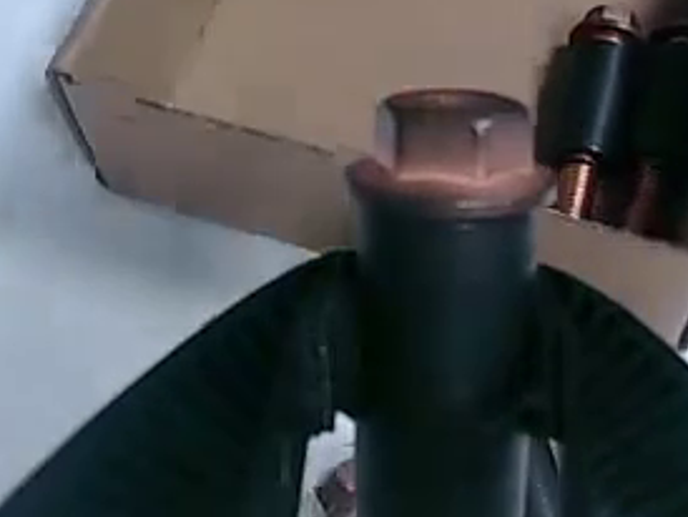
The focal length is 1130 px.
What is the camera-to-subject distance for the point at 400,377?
126mm

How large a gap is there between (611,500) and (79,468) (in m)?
0.04

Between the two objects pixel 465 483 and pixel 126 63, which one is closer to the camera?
pixel 465 483

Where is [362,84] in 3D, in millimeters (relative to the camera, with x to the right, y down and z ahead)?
(5, -47, 305)

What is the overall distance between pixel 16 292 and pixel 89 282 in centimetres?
1.7

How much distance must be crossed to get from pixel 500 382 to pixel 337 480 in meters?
0.13

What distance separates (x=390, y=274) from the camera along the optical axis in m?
0.12

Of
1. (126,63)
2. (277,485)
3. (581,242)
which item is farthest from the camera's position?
(126,63)

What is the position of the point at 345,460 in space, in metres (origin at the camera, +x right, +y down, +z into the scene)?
(0.001, 0.045, 0.262)

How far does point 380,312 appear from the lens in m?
0.12

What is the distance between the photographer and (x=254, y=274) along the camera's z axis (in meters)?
0.28

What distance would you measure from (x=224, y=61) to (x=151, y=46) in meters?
0.03

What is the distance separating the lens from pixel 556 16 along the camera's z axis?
312 mm

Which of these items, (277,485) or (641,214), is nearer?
(277,485)

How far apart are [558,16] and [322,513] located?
150 millimetres

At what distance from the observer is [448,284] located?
0.395 feet

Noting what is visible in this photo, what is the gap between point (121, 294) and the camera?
0.933ft

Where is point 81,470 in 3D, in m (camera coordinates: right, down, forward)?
(-0.022, 0.018, 0.102)

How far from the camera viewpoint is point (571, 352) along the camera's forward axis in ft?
0.39

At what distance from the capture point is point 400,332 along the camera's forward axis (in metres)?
0.12

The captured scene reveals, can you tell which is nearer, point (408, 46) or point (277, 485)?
point (277, 485)

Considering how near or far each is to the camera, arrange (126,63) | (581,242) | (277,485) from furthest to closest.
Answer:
(126,63) > (581,242) > (277,485)
